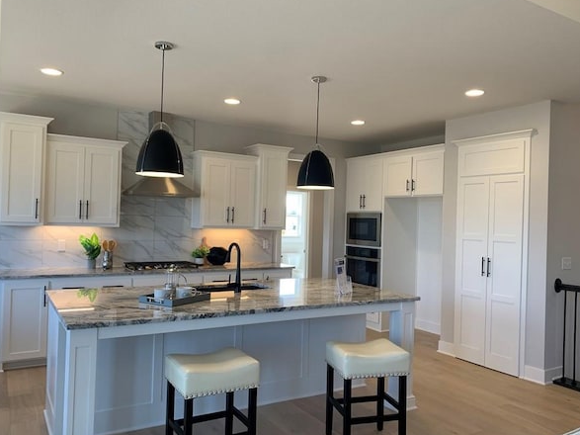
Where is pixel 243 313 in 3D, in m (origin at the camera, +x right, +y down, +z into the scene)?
(-0.28, 0.58, 2.86)

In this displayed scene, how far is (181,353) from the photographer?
3.27 meters

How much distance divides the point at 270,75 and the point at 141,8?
4.53ft

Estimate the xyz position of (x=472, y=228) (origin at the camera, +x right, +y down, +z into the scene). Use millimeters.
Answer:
(1954, 122, 5047)

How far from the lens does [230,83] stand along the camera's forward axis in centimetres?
420

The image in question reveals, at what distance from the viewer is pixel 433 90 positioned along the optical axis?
4238 millimetres

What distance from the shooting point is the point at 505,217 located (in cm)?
471

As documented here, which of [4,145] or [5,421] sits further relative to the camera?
[4,145]

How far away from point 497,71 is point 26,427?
4232 mm

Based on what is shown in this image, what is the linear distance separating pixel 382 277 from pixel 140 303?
12.9 feet

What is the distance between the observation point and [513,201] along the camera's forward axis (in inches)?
183

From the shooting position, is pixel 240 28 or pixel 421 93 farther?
pixel 421 93

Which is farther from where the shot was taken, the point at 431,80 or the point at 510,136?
the point at 510,136

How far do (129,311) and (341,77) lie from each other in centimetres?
248

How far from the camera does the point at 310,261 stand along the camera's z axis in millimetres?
8629

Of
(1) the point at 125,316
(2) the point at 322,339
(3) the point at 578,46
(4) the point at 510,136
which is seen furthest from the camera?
(4) the point at 510,136

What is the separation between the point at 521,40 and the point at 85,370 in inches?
129

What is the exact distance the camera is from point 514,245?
462 cm

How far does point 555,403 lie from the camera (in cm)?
389

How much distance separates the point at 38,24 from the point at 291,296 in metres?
2.42

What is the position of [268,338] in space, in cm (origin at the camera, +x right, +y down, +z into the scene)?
(-17, 93, 362)

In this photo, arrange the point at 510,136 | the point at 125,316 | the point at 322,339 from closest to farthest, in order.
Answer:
the point at 125,316 < the point at 322,339 < the point at 510,136

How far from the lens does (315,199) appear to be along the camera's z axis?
8.78m
